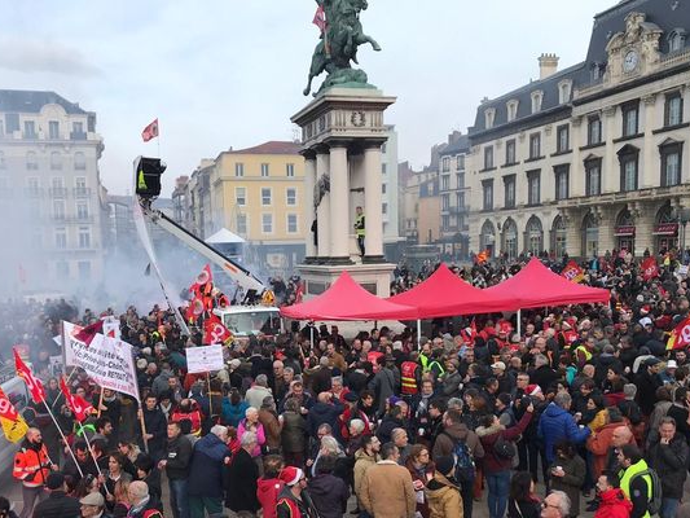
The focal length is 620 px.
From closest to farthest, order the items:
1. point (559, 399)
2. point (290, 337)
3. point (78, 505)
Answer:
1. point (78, 505)
2. point (559, 399)
3. point (290, 337)

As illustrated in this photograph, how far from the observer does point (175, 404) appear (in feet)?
29.1

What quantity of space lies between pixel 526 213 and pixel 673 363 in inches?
1874

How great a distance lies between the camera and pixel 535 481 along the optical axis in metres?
8.71

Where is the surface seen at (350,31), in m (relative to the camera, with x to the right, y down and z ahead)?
(0.15, -6.88, 18.79)

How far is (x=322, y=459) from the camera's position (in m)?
6.22

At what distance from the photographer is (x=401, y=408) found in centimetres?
754

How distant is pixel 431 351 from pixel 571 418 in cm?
386

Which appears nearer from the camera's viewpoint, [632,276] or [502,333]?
[502,333]

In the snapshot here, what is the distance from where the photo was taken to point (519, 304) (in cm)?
1497

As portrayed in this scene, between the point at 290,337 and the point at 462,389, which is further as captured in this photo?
the point at 290,337

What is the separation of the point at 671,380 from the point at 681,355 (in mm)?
1600

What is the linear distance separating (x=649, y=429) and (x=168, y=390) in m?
6.61

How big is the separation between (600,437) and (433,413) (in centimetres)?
190

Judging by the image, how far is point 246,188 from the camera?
64.6 metres

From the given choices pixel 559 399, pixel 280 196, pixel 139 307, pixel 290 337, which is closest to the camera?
pixel 559 399

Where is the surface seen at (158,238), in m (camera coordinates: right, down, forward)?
(-20.91, -2.25, 68.97)

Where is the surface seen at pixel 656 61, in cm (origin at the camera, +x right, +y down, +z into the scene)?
(2003, -1269, 4039)

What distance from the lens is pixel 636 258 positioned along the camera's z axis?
39591mm

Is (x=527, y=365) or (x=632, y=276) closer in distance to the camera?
(x=527, y=365)

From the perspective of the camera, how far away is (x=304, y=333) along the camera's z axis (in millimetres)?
16181

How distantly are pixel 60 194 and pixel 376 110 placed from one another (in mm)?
41811

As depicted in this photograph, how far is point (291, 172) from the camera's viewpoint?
6569 cm
